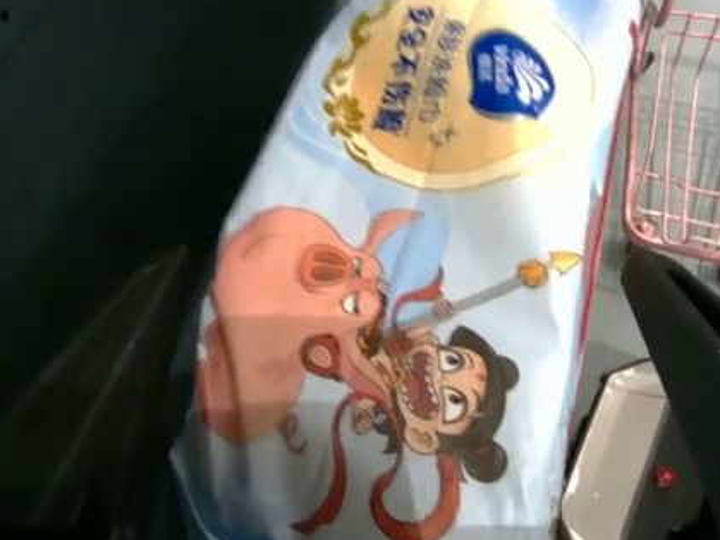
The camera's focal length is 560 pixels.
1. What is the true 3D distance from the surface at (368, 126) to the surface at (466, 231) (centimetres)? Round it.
3 centimetres.
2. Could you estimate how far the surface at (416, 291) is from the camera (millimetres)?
103 millimetres.
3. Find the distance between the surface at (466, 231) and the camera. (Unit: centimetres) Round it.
10 centimetres.
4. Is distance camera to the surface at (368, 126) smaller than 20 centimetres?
Yep.
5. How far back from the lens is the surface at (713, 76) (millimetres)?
1353 millimetres.
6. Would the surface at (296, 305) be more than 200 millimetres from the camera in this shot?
Nope.
